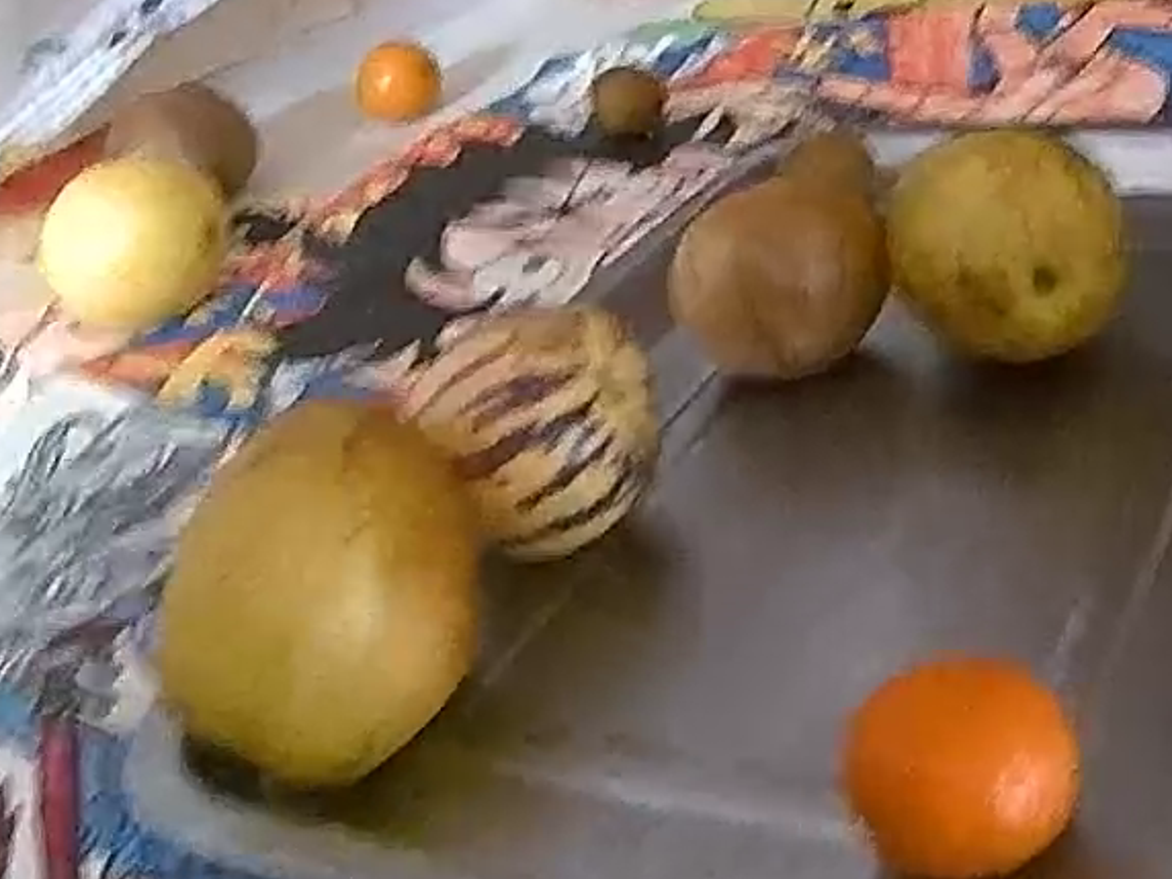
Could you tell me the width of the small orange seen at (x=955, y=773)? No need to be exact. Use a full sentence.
The real-world width of the small orange seen at (x=955, y=773) is close to 3 cm.
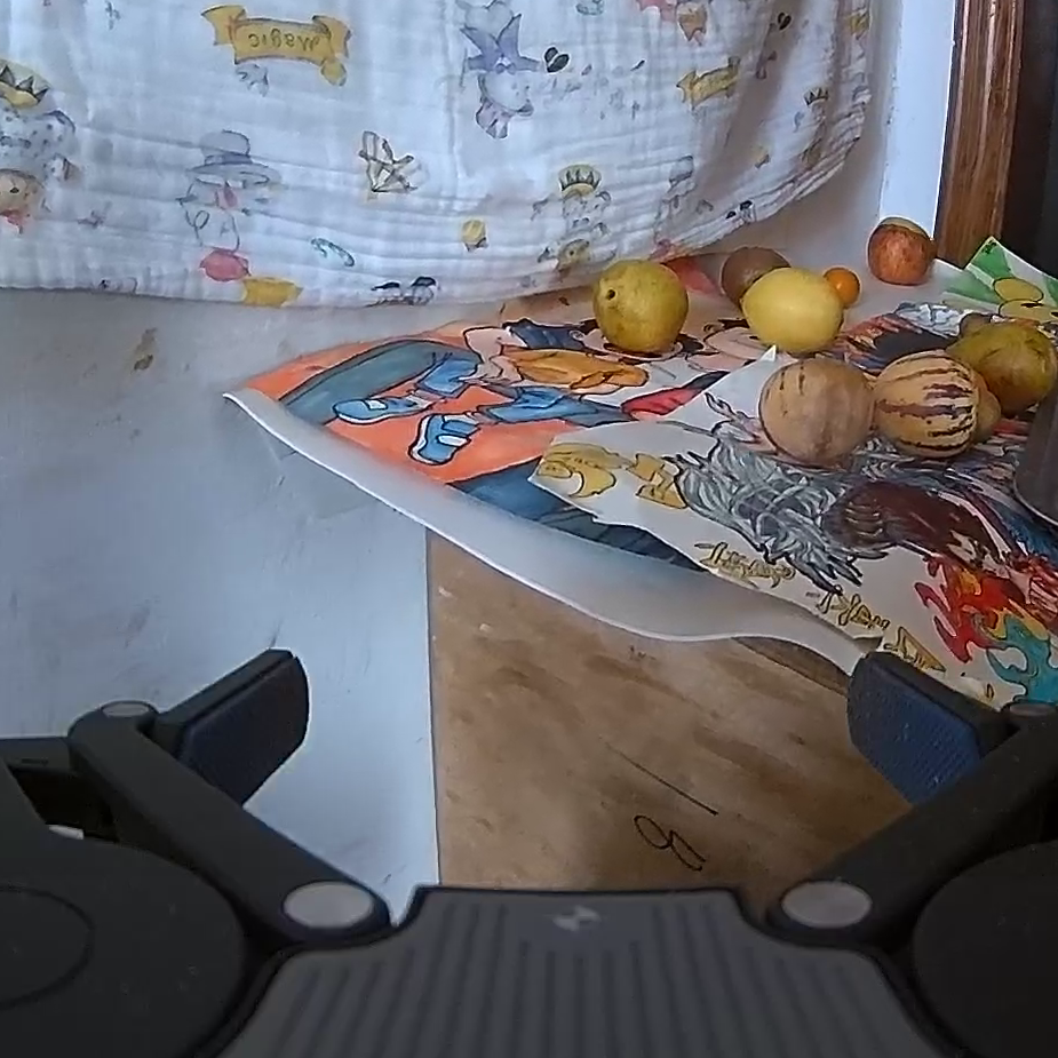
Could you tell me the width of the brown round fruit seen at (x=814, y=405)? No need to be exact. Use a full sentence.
The real-world width of the brown round fruit seen at (x=814, y=405) is close to 5 cm.
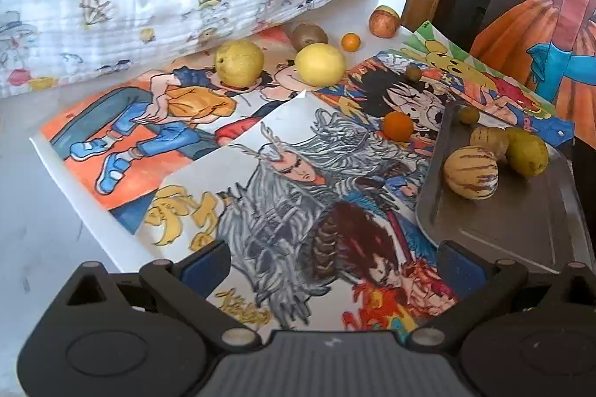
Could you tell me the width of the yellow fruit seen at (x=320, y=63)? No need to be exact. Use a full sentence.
The real-world width of the yellow fruit seen at (x=320, y=63) is close to 6 cm.
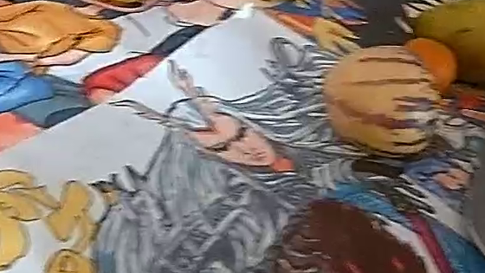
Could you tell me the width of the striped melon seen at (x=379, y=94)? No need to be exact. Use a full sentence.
The real-world width of the striped melon seen at (x=379, y=94) is close to 5 cm.
